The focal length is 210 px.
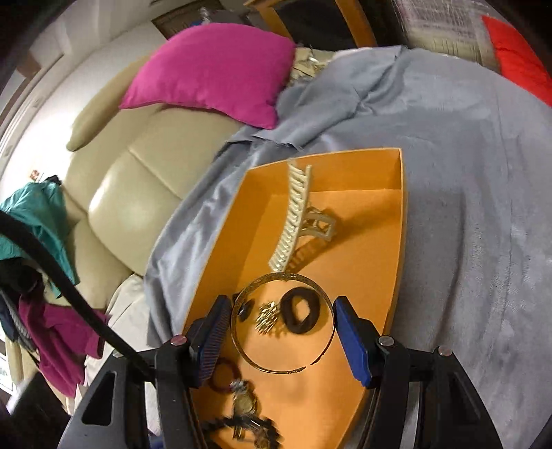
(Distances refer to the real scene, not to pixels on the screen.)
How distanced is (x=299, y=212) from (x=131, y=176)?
42.2 centimetres

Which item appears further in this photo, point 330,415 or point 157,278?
point 157,278

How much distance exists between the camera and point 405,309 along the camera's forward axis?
15.3 cm

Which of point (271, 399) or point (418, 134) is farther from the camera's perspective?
point (418, 134)

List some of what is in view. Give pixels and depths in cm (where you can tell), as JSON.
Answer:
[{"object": "black hair tie", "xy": [302, 311]}, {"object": "pink cushion", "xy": [214, 73], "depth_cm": 31.7}, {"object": "thin gold bangle", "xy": [280, 274]}, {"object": "beige sofa", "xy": [114, 193], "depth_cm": 38.4}, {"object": "orange tray", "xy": [362, 235], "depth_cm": 20.4}, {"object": "watch", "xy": [243, 402], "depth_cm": 17.5}]

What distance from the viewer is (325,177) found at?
0.236 meters

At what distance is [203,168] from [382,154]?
0.371 meters

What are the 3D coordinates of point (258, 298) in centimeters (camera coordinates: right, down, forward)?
(-2.4, 6.4, 23.7)

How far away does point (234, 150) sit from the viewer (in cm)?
41.8

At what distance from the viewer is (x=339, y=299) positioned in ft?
0.358

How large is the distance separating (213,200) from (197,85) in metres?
0.247

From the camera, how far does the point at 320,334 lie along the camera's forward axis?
0.592 ft

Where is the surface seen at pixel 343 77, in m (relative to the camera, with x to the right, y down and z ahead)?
(0.140, -0.360, 0.341)

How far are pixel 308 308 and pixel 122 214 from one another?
0.457 m

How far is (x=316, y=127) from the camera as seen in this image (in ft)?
1.166

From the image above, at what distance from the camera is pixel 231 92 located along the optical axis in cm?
33.9

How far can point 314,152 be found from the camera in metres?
0.337

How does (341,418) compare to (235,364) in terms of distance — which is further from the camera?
(235,364)
